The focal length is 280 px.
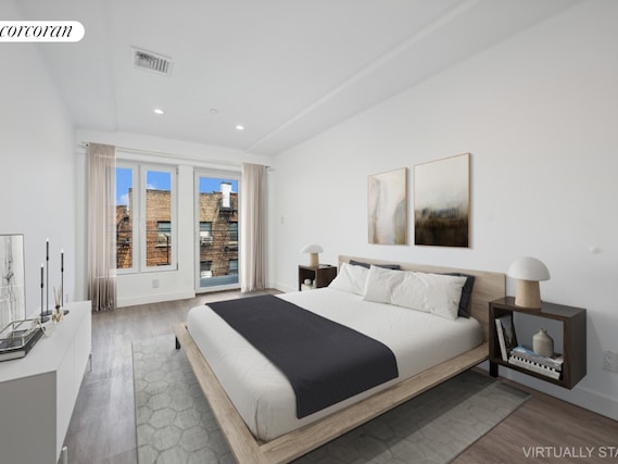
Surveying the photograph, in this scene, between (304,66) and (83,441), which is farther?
(304,66)

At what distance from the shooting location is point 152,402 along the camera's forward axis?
2.10m

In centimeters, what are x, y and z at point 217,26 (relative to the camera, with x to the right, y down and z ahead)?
(-73, -165, 226)

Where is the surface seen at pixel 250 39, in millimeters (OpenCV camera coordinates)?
(-497, -1647, 2408)

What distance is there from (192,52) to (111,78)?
3.57 feet

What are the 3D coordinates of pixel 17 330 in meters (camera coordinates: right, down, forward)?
(-1.98, 0.67, 1.94)

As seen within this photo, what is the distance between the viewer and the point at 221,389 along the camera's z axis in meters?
1.77

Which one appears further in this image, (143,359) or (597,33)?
(143,359)

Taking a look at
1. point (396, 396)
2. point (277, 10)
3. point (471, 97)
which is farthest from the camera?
point (471, 97)

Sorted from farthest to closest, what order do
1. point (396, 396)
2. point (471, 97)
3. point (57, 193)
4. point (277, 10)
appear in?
point (57, 193)
point (471, 97)
point (277, 10)
point (396, 396)

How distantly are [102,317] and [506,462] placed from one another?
15.7ft

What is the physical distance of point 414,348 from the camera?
193 cm

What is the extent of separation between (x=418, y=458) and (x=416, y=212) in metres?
2.17

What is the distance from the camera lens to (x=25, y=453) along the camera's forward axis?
135 centimetres

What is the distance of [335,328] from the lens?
7.03ft

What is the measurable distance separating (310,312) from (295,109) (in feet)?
8.73

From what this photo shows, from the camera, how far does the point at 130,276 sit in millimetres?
4782

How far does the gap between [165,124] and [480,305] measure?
469 cm

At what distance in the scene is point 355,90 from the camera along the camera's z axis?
10.4 feet

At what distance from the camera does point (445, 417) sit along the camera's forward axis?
186cm

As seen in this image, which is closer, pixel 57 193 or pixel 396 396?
pixel 396 396

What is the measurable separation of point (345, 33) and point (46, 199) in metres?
3.24

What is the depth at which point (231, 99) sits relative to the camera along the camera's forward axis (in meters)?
3.48
